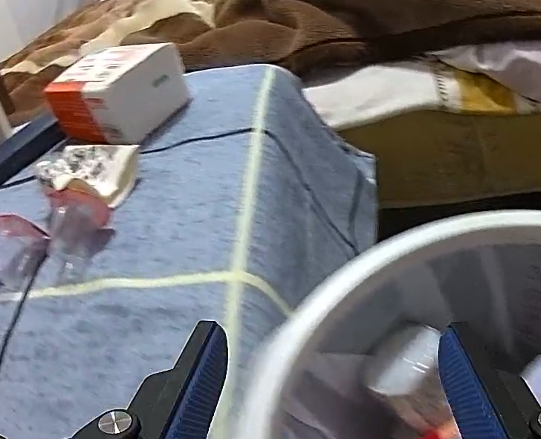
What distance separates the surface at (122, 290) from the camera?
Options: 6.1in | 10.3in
10.3in
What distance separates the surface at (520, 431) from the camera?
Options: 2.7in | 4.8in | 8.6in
2.7in
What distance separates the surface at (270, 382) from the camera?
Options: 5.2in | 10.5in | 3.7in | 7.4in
7.4in
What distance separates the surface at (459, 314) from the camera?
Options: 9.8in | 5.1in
9.8in
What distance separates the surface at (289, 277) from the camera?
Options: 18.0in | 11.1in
11.1in
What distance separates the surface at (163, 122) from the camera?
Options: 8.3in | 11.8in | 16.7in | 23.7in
16.7in
